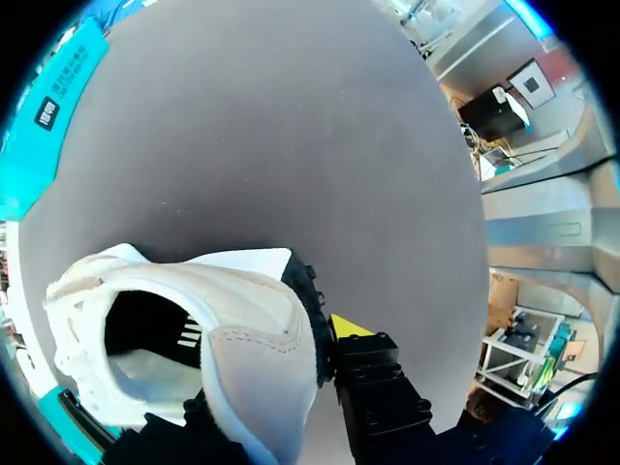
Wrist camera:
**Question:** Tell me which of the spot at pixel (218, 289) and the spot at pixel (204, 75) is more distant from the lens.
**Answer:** The spot at pixel (204, 75).

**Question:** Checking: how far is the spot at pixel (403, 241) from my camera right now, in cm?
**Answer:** About 19.0 centimetres.

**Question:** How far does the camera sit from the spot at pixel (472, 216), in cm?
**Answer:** About 21.0 centimetres.

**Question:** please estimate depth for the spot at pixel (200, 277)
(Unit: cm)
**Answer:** About 7.3 centimetres.

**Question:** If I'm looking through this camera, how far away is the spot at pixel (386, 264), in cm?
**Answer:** About 18.6 centimetres.

